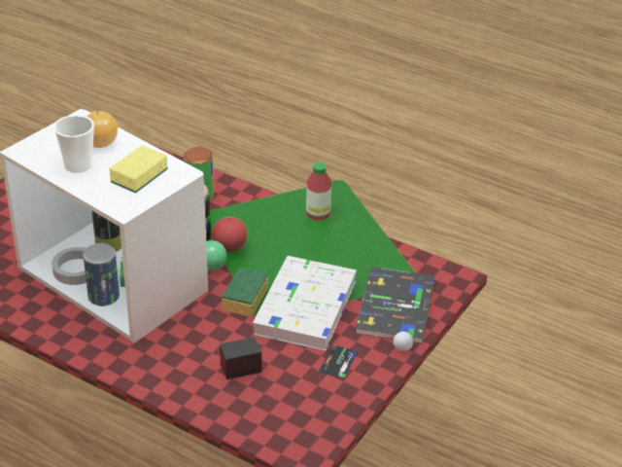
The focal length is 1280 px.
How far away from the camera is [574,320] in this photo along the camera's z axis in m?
3.722

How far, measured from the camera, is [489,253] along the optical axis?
12.994 ft

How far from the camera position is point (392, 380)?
2523 millimetres

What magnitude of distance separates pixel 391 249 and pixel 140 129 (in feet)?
6.029

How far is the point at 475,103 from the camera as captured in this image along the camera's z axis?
464.6 cm

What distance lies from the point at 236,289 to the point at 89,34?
2.586m

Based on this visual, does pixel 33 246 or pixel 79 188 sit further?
pixel 33 246

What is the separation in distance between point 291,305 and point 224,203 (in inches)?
16.74

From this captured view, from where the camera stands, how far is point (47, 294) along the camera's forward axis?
2.708 meters

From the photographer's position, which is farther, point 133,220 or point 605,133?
point 605,133

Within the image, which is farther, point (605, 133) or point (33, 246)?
point (605, 133)

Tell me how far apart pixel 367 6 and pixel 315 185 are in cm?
249.6

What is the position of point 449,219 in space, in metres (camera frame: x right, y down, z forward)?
(0.444, -0.045, 4.094)

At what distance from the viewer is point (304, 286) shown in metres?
2.692

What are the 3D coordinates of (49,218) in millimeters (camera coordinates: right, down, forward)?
(-567, -33, 2766)

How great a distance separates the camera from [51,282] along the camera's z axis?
272.0 cm

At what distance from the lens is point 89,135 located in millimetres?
2491
